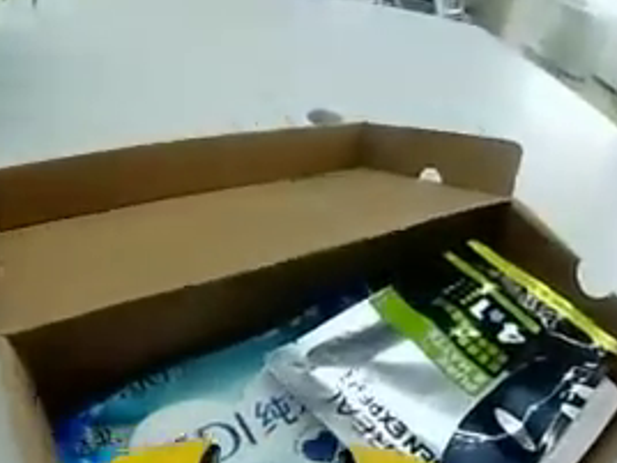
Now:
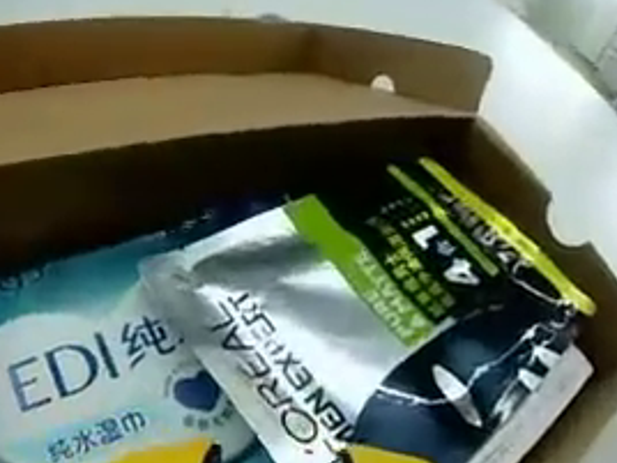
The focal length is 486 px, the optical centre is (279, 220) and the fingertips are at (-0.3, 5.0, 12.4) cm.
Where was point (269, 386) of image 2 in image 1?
[376, 438]
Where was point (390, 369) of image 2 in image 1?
[462, 416]
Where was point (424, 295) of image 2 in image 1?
[484, 356]
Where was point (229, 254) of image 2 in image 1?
[332, 342]
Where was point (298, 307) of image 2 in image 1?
[390, 377]
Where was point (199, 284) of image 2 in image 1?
[312, 367]
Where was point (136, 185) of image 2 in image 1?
[252, 294]
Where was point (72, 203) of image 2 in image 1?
[202, 313]
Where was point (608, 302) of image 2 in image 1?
out of view
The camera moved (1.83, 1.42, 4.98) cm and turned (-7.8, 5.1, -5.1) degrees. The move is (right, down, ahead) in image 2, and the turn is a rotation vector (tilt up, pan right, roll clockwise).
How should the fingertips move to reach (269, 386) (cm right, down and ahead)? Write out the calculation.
Match in image 1: (376, 438)
Lens distortion: too large to triangulate
Estimated depth ~ 13.8 cm
Right of the camera ~ -0.3 cm
Down from the camera ~ 4.9 cm
From the fingertips = (right, down, depth) - fingertips = (-0.3, 4.9, 13.8) - (-0.3, 5.0, 12.4) = (0.0, -0.1, 1.4) cm
Is that point where the fingertips would close? maybe
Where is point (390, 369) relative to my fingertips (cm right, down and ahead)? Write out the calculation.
Match in image 1: (462, 416)
Lens distortion: too large to triangulate
Estimated depth ~ 14.8 cm
Right of the camera ~ 3.5 cm
Down from the camera ~ 4.8 cm
From the fingertips = (right, down, depth) - fingertips = (3.5, 4.8, 14.8) - (-0.3, 5.0, 12.4) = (3.8, -0.2, 2.4) cm
Is that point where the fingertips would close? no
